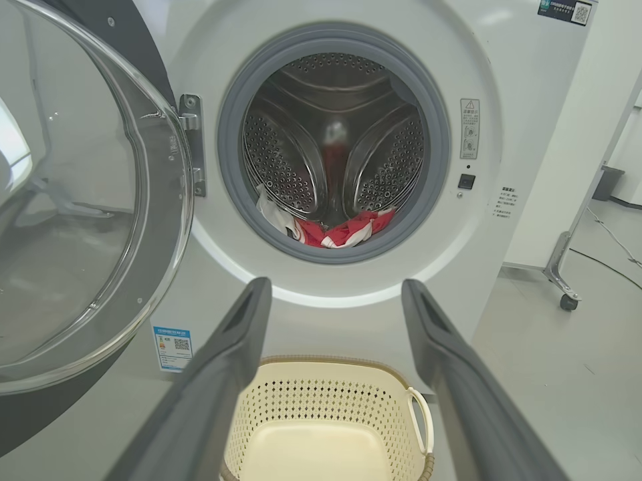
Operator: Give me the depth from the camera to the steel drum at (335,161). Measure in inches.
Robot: Around 29.5 inches.
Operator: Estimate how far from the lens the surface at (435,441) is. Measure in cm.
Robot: Around 55.4 centimetres.
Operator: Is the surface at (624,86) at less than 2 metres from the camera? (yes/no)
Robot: Yes.
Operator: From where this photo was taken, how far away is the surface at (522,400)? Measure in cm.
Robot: Around 66.0 centimetres.
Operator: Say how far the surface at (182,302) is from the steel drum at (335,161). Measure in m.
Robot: Around 0.437 metres.
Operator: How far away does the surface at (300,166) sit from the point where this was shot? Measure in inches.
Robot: Around 30.2 inches.
